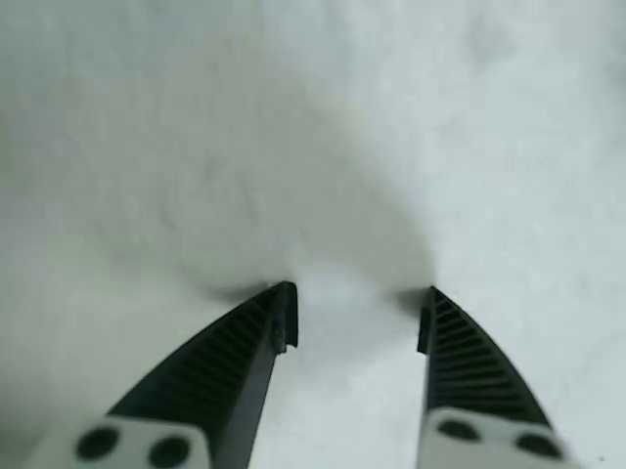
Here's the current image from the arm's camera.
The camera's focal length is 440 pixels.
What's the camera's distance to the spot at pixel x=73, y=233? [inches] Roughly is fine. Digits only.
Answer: 5
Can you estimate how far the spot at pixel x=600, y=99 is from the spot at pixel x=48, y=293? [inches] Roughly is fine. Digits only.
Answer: 6
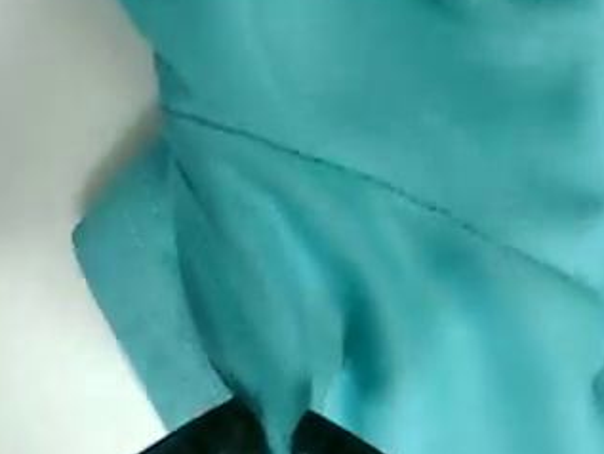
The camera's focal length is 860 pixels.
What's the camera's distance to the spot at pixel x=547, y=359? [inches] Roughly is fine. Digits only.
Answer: 6
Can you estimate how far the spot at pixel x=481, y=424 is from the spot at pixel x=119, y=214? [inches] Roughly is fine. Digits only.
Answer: 3
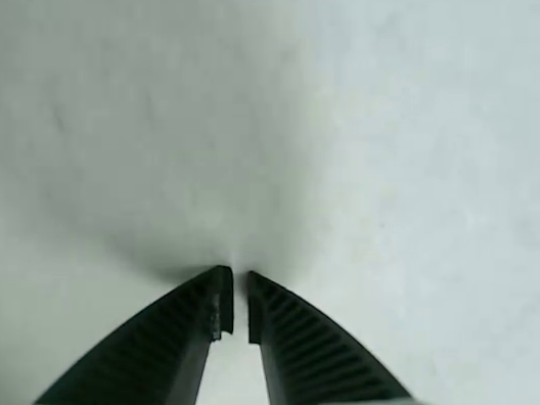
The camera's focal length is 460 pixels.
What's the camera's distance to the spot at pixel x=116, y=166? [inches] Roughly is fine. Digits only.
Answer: 4
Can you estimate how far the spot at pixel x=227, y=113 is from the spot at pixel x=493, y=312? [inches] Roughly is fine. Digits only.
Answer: 4
